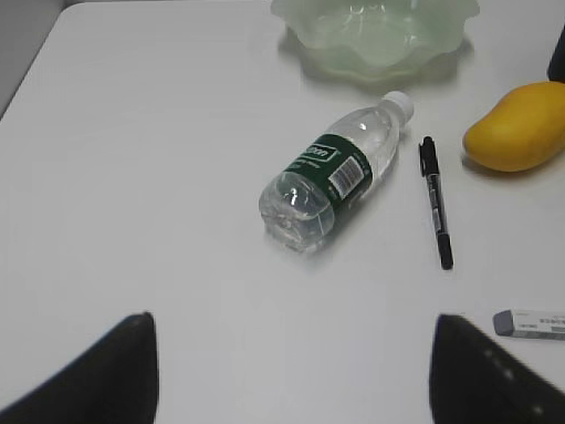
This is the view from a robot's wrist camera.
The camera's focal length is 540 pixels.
Figure out whether the eraser @ x=546, y=323 or the mango @ x=523, y=125 is nearer the camera.
Answer: the eraser
How long would a straight line from the mango @ x=523, y=125 to the eraser @ x=546, y=323 be?
Answer: 0.162 meters
From the camera, how far is the pen @ x=435, y=203?
Answer: 0.444 meters
Could you work out the distance between the plate @ x=374, y=17 and the surface at x=474, y=264?
Answer: 0.354 meters
i need the depth for the plate @ x=374, y=17
Answer: 0.641 meters
